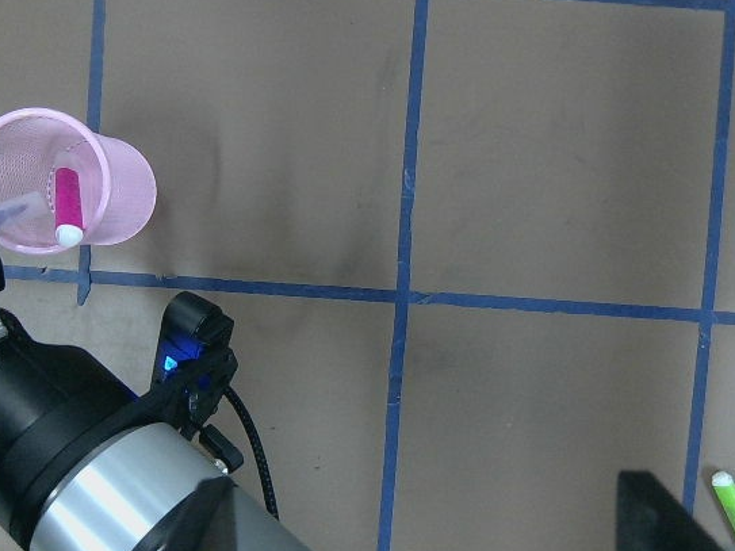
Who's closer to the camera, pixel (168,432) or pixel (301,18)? Pixel (168,432)
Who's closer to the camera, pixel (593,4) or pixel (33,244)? Pixel (33,244)
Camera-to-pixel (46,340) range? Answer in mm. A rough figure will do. About 494 mm
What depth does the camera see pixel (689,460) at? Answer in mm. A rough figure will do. About 497 mm
